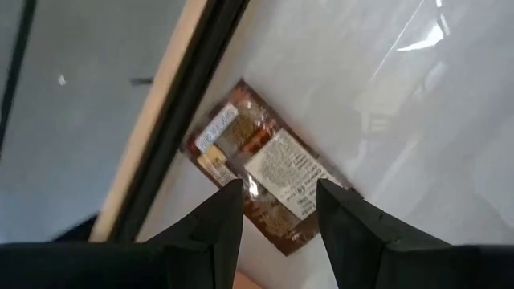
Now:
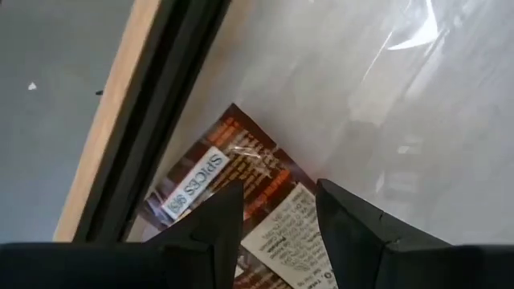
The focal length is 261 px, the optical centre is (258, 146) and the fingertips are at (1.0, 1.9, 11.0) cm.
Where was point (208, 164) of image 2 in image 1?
[225, 115]
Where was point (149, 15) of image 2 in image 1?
[193, 22]
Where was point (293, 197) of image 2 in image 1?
[278, 137]
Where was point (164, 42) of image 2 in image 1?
[201, 43]
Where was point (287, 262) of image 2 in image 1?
[274, 181]
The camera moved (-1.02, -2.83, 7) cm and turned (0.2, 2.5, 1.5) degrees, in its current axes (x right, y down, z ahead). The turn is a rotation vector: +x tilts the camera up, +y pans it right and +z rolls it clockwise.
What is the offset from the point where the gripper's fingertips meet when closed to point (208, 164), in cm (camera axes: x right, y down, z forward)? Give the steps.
Match in image 1: (225, 115)
Lens distortion: small
Corrected for the turn = (225, 115) rotated by (-0.2, -2.5, -1.5) degrees = (213, 117)
Parallax in y = 117 - 164 = -47 px
Pixels from centre = 117 - 146 = -29 px
Depth = (focal length * move down - pixels from centre * move ahead) / parallax = (261 * (-2.83) - (-29) * 7) / (-47) = (-738.63 - (-203)) / (-47) = -535.63 / (-47) = 11.4 cm
Right of the camera = (x - centre x) * depth / focal length = (208 - 258) * 11.4 / 261 = -2.2 cm
Down from the camera = (y - centre y) * depth / focal length = (164 - 146) * 11.4 / 261 = 0.8 cm
From the fingertips = (right, down, depth) - fingertips = (-2.2, 0.8, 11.4) - (1.0, 1.9, 11.0) = (-3.2, -1.1, 0.4) cm
Between the fingers? maybe
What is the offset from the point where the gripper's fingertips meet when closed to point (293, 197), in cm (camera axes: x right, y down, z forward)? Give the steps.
Match in image 1: (278, 137)
Lens distortion: small
Corrected for the turn = (278, 137) rotated by (-0.2, -2.5, -1.5) degrees = (266, 138)
Parallax in y = 138 - 197 = -59 px
Pixels from centre = 138 - 146 = -8 px
Depth = (focal length * move down - pixels from centre * move ahead) / parallax = (261 * (-2.83) - (-8) * 7) / (-59) = (-738.63 - (-56)) / (-59) = -682.63 / (-59) = 11.6 cm
Right of the camera = (x - centre x) * depth / focal length = (293 - 258) * 11.6 / 261 = 1.6 cm
Down from the camera = (y - centre y) * depth / focal length = (197 - 146) * 11.6 / 261 = 2.3 cm
From the fingertips = (right, down, depth) - fingertips = (1.6, 2.3, 11.6) - (1.0, 1.9, 11.0) = (0.6, 0.4, 0.6) cm
Between the fingers? yes
